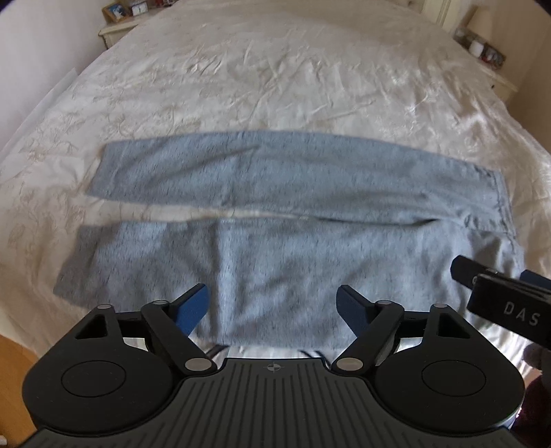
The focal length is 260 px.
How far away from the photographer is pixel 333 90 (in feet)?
1.71

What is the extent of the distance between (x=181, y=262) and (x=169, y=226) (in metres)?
0.06

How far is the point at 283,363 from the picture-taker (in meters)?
0.06

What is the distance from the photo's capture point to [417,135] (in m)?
0.47

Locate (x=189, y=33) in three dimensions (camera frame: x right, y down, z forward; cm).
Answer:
(-29.5, -69.5, 66.8)

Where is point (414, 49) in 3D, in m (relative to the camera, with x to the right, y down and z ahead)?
(0.576, -0.743, 0.729)

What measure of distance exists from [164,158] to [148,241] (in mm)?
157

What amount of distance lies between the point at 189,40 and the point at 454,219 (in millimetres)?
898

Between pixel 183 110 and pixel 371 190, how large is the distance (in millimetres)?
398

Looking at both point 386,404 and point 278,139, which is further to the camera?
point 278,139

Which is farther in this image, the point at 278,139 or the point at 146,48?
the point at 146,48

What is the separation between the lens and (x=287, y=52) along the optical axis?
60.3cm

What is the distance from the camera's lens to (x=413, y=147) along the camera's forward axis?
0.45 metres

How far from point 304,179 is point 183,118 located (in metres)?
0.28

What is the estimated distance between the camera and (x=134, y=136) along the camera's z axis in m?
0.43

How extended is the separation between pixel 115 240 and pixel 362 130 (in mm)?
480

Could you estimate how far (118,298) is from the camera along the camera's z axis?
29.2cm

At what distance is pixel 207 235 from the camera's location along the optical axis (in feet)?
1.13

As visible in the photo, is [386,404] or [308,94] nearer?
[386,404]

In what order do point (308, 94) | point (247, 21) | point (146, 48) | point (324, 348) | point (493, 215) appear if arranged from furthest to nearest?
point (247, 21) → point (146, 48) → point (308, 94) → point (493, 215) → point (324, 348)

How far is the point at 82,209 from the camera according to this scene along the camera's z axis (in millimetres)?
357

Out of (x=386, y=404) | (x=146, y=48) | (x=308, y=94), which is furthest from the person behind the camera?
(x=146, y=48)

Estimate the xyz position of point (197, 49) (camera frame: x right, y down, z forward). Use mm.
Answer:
(-230, -550, 608)
